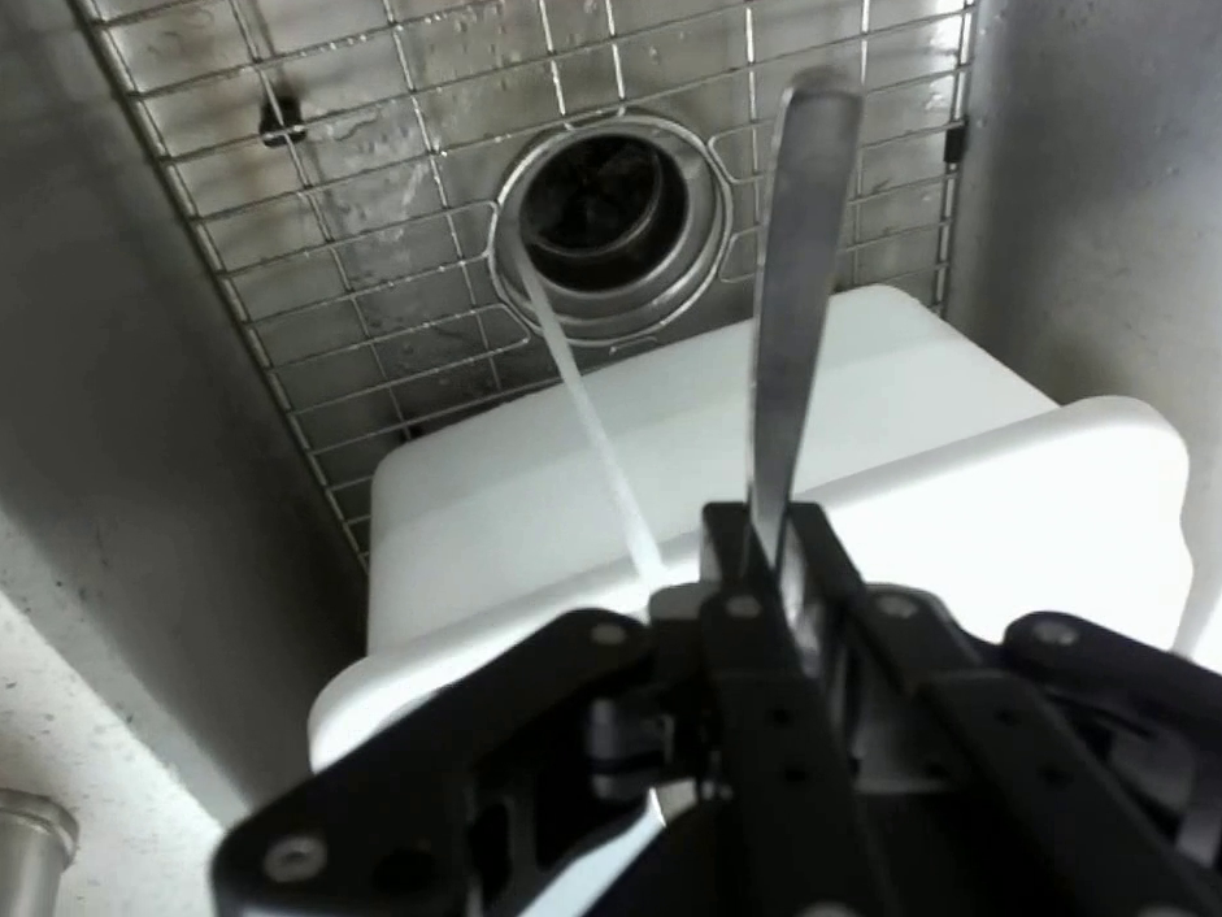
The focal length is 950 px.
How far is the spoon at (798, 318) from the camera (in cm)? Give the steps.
Actual size ≈ 1.1 cm
Endpoints: (757, 312), (824, 322)
Apparent size = sqrt((824 - 757)^2 + (322 - 312)^2) = 68 px
Depth = focal length * actual size / apparent size = 950 * 1.1 / 68 = 15.4 cm
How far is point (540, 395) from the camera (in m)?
0.487
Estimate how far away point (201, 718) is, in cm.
31.5
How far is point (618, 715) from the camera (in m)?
0.118
